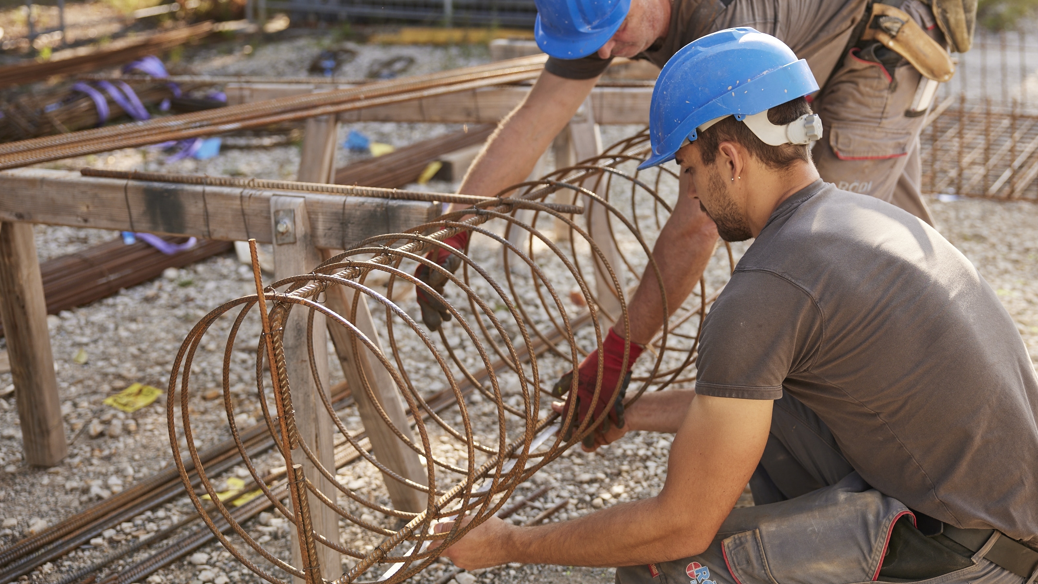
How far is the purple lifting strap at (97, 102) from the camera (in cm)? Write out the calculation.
Opposite edges: (74, 83), (106, 121)
Real span: about 33.9 cm
Apparent span = sqrt((106 - 74)^2 + (121 - 83)^2) = 50 px
Focal length: about 1000 px
Distance from the camera = focal length * real span / apparent span = 1000 * 33.9 / 50 = 678.0 cm
